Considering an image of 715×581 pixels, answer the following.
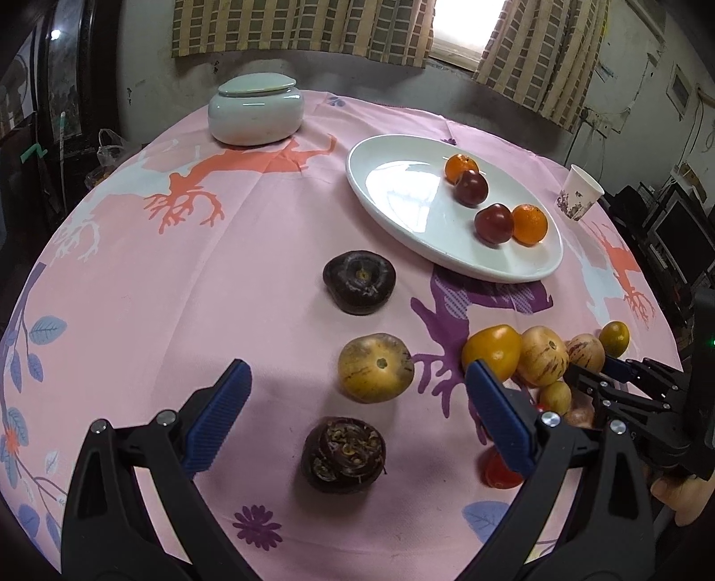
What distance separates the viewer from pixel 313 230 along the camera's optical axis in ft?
0.738

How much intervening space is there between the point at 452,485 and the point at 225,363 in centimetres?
15.3

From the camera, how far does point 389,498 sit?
11.4 centimetres

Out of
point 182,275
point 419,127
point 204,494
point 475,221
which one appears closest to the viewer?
point 204,494

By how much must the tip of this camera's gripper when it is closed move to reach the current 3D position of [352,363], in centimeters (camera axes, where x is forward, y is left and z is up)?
(0.6, 0.2, -0.6)

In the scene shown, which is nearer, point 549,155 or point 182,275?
point 182,275

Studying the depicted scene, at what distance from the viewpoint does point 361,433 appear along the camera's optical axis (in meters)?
0.121

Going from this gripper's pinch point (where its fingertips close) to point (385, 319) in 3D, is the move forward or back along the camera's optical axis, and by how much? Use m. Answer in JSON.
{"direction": "forward", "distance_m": 0.054}

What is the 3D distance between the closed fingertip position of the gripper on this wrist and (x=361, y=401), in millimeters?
38

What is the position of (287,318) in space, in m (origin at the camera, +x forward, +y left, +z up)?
(0.172, 0.045, -0.022)

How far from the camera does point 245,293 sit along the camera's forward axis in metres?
0.177

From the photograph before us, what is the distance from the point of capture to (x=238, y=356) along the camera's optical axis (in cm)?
15.0

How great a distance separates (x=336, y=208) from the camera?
24.5cm

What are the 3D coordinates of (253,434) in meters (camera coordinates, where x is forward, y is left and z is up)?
(0.124, 0.056, -0.081)

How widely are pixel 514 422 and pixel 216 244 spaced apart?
0.220 metres

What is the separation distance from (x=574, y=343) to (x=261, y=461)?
25.2 cm

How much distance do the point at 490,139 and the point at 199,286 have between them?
0.591m

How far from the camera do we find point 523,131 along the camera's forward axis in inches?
32.96

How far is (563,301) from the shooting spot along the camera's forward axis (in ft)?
0.759

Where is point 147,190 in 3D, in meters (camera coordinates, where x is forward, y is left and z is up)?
(0.222, 0.229, 0.102)

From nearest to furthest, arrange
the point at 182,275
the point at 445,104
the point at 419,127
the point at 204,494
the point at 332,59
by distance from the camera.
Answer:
the point at 204,494, the point at 182,275, the point at 419,127, the point at 332,59, the point at 445,104

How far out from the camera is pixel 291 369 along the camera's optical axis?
0.152 metres

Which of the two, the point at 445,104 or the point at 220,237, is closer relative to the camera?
the point at 220,237

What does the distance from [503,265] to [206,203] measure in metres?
0.290

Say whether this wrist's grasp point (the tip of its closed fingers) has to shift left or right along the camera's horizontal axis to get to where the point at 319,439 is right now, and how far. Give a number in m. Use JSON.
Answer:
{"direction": "left", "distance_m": 0.018}

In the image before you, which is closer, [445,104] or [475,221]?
[475,221]

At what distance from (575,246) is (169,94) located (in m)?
1.380
